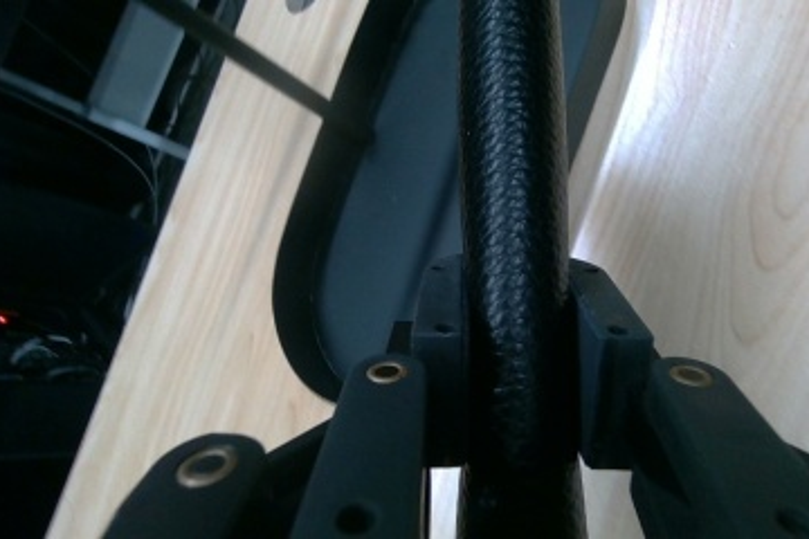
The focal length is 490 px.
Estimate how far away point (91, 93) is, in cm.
124.6
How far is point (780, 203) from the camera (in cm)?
18.9
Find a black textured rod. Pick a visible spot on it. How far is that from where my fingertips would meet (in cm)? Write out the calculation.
Where the fingertips would meet: at (504, 302), depth ≈ 11.4 cm
Black textured rod: at (520, 492), depth ≈ 8.1 cm
Ahead = object depth − fingertip depth = 8.1 − 11.4 = -3.3 cm
Right of the fingertips ≈ 0.0 cm
Down from the fingertips ≈ 3.0 cm
Distance = √(ahead² + right² + down²) = √((-3.3)² + 0.0² + 3.0²) = 4.5 cm
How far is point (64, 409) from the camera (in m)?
1.246
